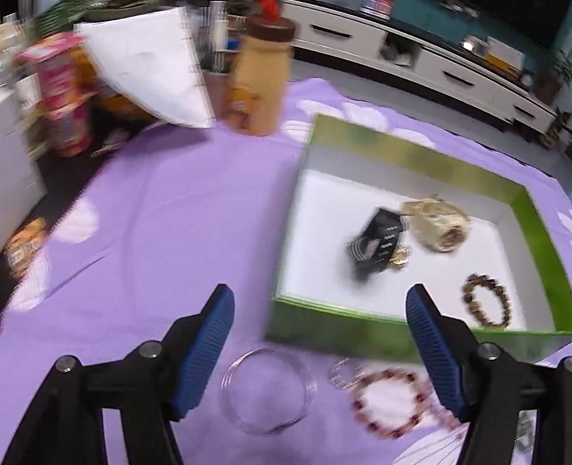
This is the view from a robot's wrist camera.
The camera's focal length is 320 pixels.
Tell me how far into the scene the purple cloth at (166, 215) sits, measured from the camera. 27.1 cm.
Which has more distance from the camera: the surface at (104, 169) or the surface at (476, 101)? The surface at (476, 101).
depth from camera for the green box at (549, 251) 24.5 cm.
Give the range difference of the surface at (463, 132) relative to the surface at (151, 118). 123.2 cm.
Tell me the distance from the camera to the surface at (352, 224). 30.7 cm.
i need the depth for the surface at (368, 94) 157.2 cm.
From where this photo was taken, how far away is the surface at (294, 65)? 162.9 cm.
